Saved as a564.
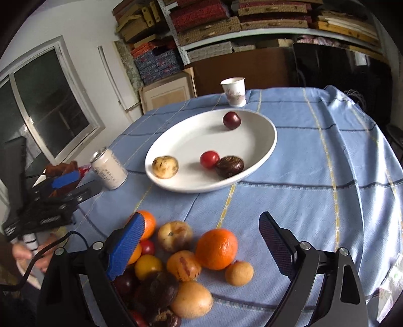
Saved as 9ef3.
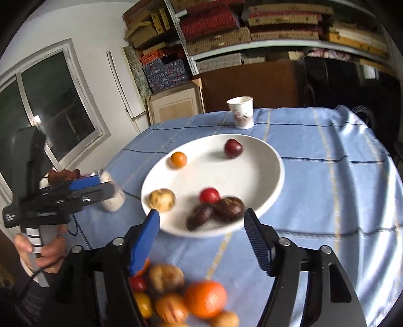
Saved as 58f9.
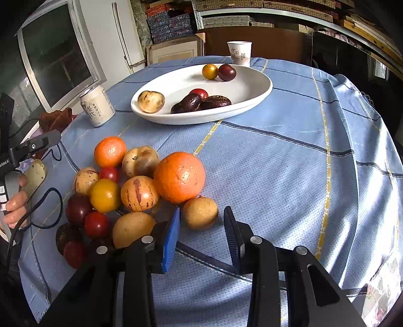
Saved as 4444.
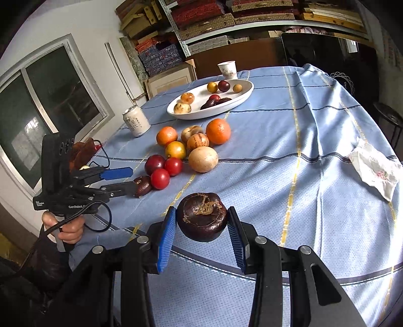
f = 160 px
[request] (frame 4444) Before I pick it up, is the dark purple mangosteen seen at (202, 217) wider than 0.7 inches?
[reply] yes
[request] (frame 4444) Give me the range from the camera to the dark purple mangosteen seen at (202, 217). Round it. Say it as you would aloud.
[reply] four inches
